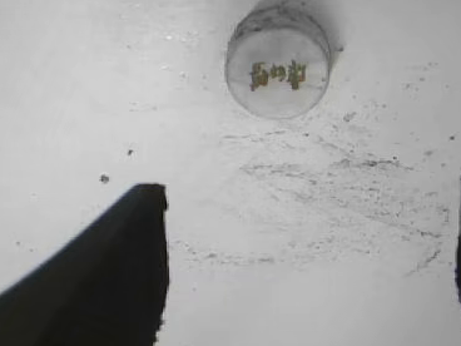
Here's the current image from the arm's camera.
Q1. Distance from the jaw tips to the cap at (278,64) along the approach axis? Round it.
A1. Roughly 0.06 m ahead of the tips.

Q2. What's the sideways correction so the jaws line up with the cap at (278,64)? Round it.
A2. About 0.01 m to the left, I think.

